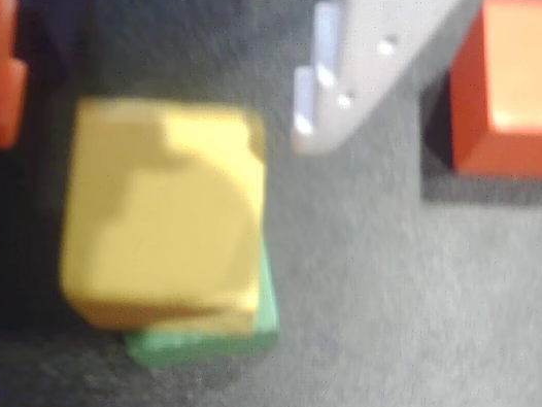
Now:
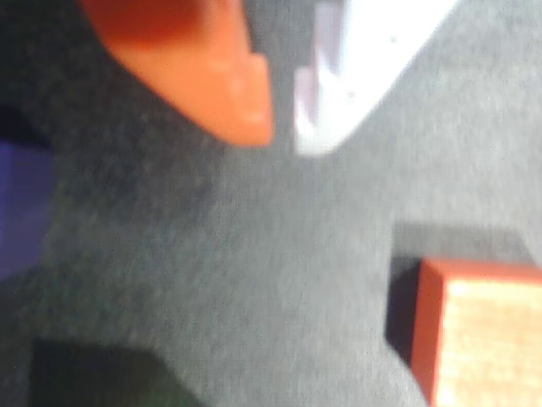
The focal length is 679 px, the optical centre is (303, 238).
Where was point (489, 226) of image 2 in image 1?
out of view
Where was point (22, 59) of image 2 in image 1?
out of view
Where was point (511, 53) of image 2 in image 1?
out of view
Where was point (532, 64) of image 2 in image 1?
out of view
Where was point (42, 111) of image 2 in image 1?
out of view
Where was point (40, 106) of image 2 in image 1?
out of view
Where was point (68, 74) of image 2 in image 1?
out of view
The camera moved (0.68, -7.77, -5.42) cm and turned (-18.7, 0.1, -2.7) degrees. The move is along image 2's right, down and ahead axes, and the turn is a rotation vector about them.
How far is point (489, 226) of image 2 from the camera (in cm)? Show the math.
Match in image 1: out of view, so can't triangulate
Depth ≈ 14.6 cm
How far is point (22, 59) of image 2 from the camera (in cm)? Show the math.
Match in image 1: out of view, so can't triangulate
Depth ≈ 13.8 cm
